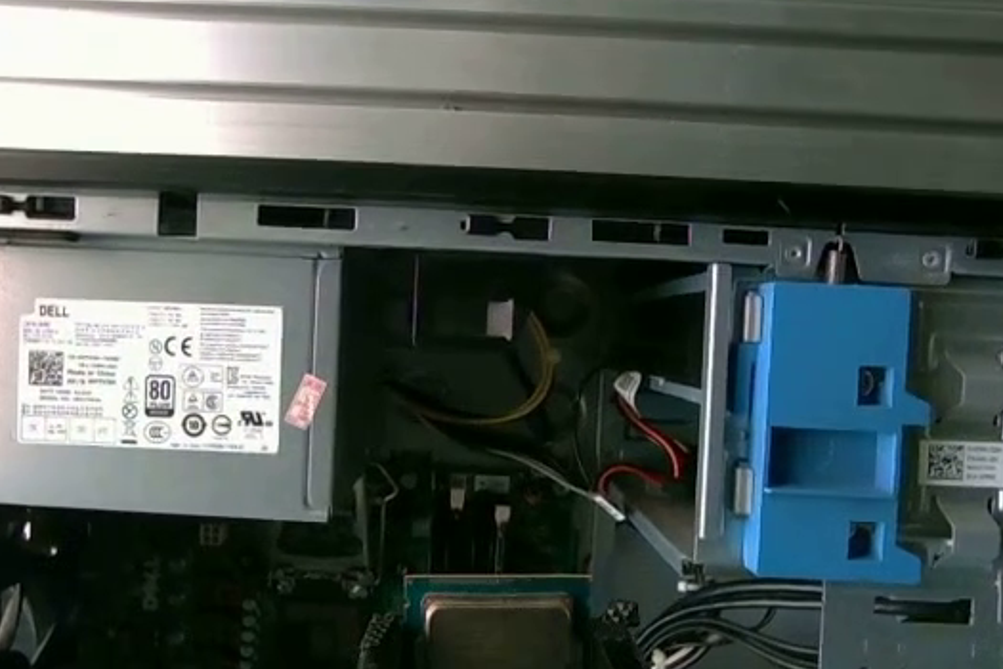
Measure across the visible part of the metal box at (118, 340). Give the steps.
Actual span ≈ 7.6 cm
Edge pixels: (108, 509), (124, 249)
Span in pixels = √((124 − 108)² + (509 − 249)²) = 260 px
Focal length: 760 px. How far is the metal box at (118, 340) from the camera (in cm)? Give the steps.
Depth = focal length × actual span ÷ span in pixels = 760 × 7.6 ÷ 260 = 22.2 cm
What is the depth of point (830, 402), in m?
0.205
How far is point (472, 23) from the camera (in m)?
0.372
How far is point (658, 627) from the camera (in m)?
0.313
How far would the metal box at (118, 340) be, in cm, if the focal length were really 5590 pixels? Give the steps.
Depth = focal length × actual span ÷ span in pixels = 5590 × 7.6 ÷ 260 = 163.4 cm
